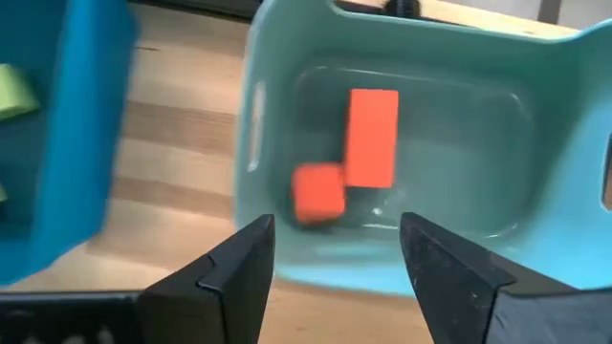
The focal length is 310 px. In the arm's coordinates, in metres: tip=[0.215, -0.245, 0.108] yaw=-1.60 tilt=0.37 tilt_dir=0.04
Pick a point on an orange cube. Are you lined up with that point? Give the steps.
Orange cube: pixel (317, 191)
Spot straight below the gripper: (331, 203)
Error right in the picture ≈ -0.009 m
Error up in the picture ≈ 0.008 m
Picture right, in the arm's axes = (cos(yaw), sin(yaw)) = (cos(-1.60), sin(-1.60)) = (-0.029, -1.000)
Picture up, in the arm's axes = (-sin(yaw), cos(yaw)) = (1.000, -0.029)
Move = error right · picture right + error up · picture up = -0.009 · (-0.029, -1.000) + 0.008 · (1.000, -0.029) = (0.008, 0.009) m
Goal = tip + move = (0.215, -0.245) + (0.008, 0.009) = (0.223, -0.236) m
Length of the move = √(0.008² + 0.009²) = 0.012 m
Lined up (within 0.02 m)? 0.012 < 0.02, so yes
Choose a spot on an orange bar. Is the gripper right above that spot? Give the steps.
Orange bar: pixel (371, 136)
Spot straight below the gripper: (331, 203)
Error right in the picture ≈ 0.025 m
Error up in the picture ≈ 0.043 m
Picture right, in the arm's axes = (cos(yaw), sin(yaw)) = (cos(-1.60), sin(-1.60)) = (-0.029, -1.000)
Picture up, in the arm's axes = (-sin(yaw), cos(yaw)) = (1.000, -0.029)
Move = error right · picture right + error up · picture up = 0.025 · (-0.029, -1.000) + 0.043 · (1.000, -0.029) = (0.042, -0.026) m
Goal = tip + move = (0.215, -0.245) + (0.042, -0.026) = (0.257, -0.271) m
Length of the move = √(0.042² + (-0.026)²) = 0.049 m
Lined up (within 0.02 m)? 0.049 ≥ 0.02, so no
